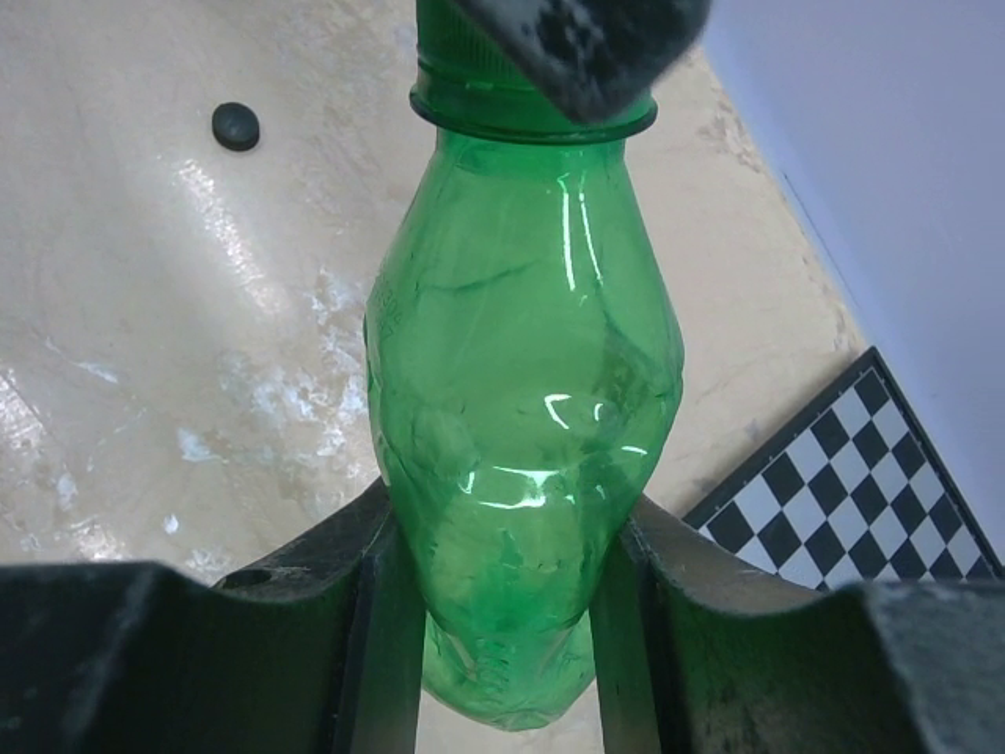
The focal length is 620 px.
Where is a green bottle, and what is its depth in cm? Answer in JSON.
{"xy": [525, 349], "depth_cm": 8.4}
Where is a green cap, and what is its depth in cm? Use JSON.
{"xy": [473, 93], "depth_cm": 7.0}
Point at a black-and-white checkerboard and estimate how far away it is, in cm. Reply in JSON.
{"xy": [845, 498], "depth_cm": 54.0}
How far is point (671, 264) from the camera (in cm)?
53.7
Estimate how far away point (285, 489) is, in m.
0.394
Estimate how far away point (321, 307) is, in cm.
42.1
